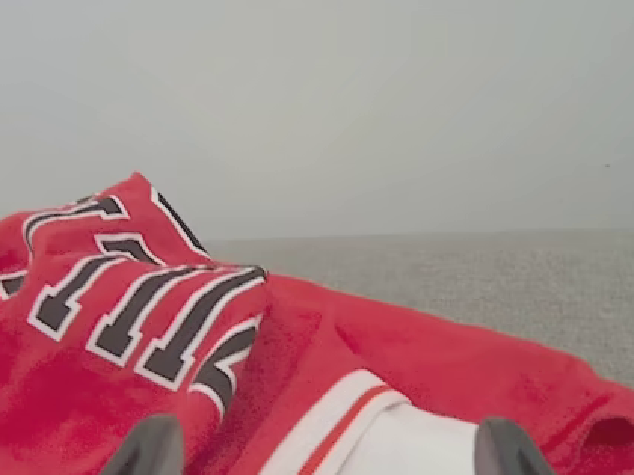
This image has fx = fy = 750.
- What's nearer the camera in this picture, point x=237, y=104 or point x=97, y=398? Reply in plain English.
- Pretty sure it's point x=97, y=398.
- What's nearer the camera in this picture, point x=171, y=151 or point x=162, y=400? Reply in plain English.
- Pretty sure it's point x=162, y=400.
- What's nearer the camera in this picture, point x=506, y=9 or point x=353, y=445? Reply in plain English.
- Pretty sure it's point x=353, y=445.
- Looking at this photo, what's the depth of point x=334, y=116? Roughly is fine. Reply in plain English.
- Looks like 550 millimeters.
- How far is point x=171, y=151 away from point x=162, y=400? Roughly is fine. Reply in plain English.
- approx 407 millimeters
